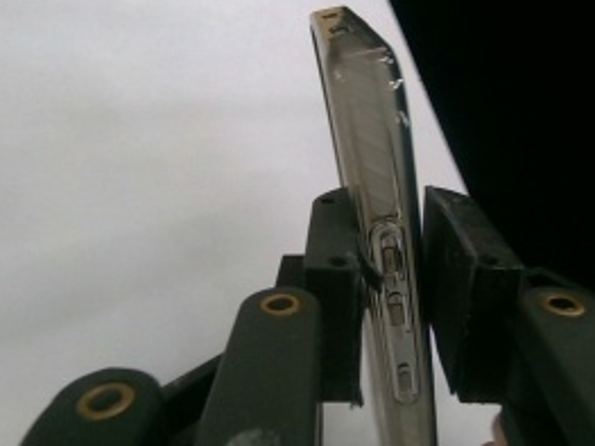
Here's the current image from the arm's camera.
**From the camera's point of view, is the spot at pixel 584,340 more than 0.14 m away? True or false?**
false

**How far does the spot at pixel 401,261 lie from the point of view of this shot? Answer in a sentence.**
From the viewpoint of this photo, the spot at pixel 401,261 is 8.9 cm away.

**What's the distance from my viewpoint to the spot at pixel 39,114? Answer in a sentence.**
The spot at pixel 39,114 lies at roughly 20.4 cm from the camera.

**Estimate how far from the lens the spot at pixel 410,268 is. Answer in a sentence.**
Along the camera's viewing axis, the spot at pixel 410,268 is 8.9 cm out.

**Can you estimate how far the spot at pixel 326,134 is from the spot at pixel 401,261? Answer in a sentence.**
The 3D distance between the spot at pixel 401,261 and the spot at pixel 326,134 comes to 25.6 cm.

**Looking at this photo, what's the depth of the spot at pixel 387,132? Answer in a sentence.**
The estimated depth of the spot at pixel 387,132 from the camera is 8.6 cm.

